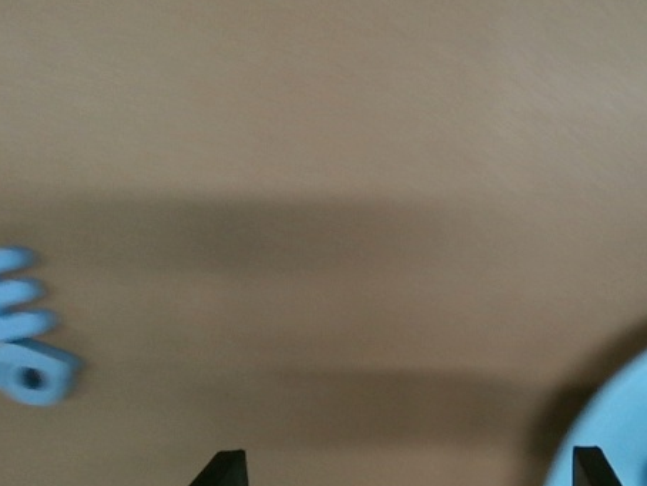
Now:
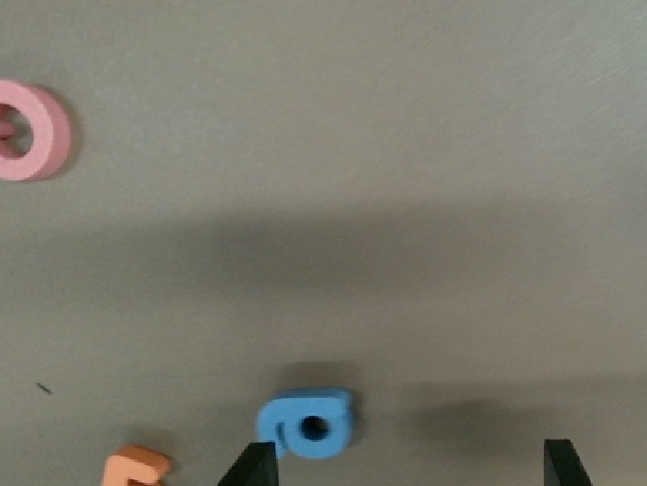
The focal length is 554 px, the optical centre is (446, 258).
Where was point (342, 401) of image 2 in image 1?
[65, 367]
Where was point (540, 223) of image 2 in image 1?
[249, 244]
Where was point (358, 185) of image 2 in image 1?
[102, 191]
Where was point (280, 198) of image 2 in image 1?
[33, 190]
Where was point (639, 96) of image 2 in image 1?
[333, 156]
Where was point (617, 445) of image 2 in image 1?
[298, 432]
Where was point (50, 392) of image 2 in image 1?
out of view
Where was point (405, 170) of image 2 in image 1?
[143, 184]
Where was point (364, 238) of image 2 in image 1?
[103, 235]
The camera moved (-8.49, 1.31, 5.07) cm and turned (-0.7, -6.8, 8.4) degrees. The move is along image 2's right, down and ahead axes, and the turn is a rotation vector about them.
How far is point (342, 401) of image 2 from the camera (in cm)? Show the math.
In image 1: (65, 367)
Lens distortion: small
Without the rotation = (65, 367) rotated by (0.7, 6.8, -8.4) degrees = (173, 399)
Shift in x = 173 - 342 = -169 px
Pixels from centre = 173 - 446 = -273 px
Depth = (focal length · move right - pixels from centre · move ahead) / shift = (554 · (-8.49) - (-273) · 5.07) / (-169) = (-4703.46 - (-1384.11)) / (-169) = -3319.35 / (-169) = 19.6 cm
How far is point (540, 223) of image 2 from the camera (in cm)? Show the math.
In image 1: (249, 244)
Lens distortion: small
Without the rotation = (249, 244) rotated by (0.7, 6.8, -8.4) degrees = (320, 261)
Shift in x = 320 - 540 = -220 px
Pixels from centre = 320 - 446 = -126 px
Depth = (focal length · move right - pixels from centre · move ahead) / shift = (554 · (-8.49) - (-126) · 5.07) / (-220) = (-4703.46 - (-638.82)) / (-220) = -4064.64 / (-220) = 18.5 cm
